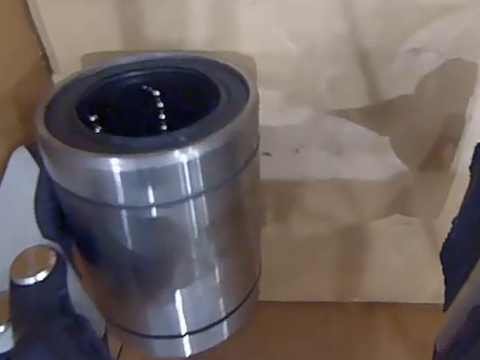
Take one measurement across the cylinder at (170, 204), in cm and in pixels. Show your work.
True span ≈ 4.3 cm
Edges: (62, 207), (259, 202)
Span in the image = √((259 - 62)² + (207 - 202)²) = 197 px
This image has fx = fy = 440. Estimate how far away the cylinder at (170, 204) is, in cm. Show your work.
Depth = focal length × true span / span in the image = 440 × 4.3 / 197 = 9.6 cm
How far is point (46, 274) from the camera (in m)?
0.080
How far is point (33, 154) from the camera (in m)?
0.109
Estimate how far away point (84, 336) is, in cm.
7.2
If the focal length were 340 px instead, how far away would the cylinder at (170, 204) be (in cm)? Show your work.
Depth = focal length × true span / span in the image = 340 × 4.3 / 197 = 7.4 cm
